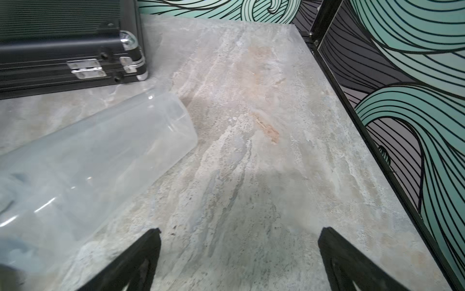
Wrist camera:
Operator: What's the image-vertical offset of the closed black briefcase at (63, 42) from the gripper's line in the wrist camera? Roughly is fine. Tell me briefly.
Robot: That's 4 in up, gripper frame.
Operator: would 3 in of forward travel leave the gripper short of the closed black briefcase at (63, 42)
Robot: Yes.
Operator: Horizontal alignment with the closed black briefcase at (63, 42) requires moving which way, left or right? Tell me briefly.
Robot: Should be left.
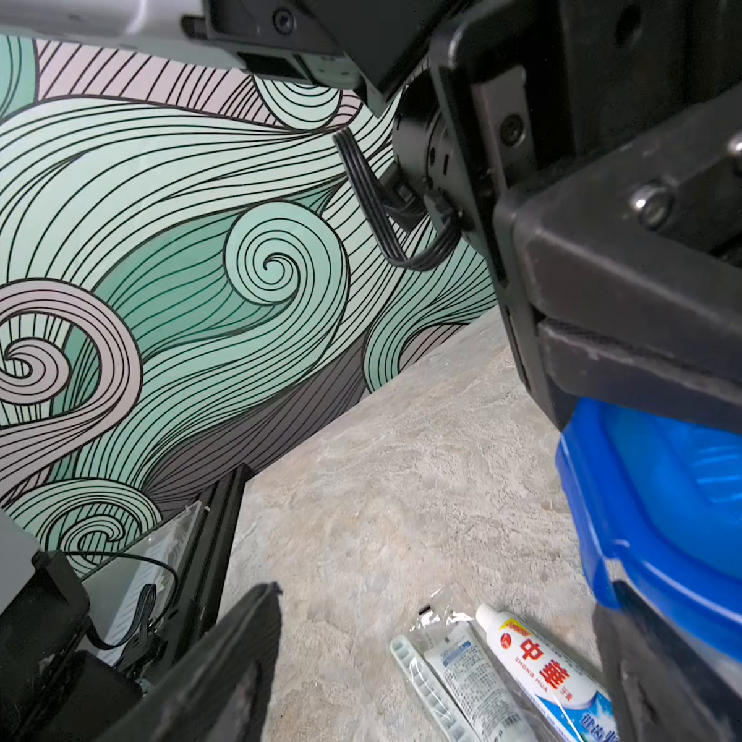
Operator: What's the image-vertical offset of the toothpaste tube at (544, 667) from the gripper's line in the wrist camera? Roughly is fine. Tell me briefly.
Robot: That's 4 in down, gripper frame.
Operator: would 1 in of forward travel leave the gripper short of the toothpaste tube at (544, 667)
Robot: Yes.
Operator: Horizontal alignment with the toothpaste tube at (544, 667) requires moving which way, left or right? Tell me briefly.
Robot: Should be right.
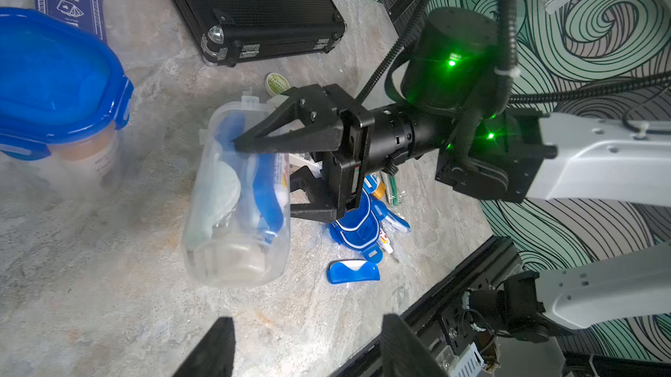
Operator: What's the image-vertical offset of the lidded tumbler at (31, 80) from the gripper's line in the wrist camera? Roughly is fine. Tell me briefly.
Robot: That's 3 in up, gripper frame.
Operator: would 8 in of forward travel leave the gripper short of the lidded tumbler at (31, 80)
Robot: No.
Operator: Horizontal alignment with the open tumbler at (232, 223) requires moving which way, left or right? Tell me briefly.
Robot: Should be left.
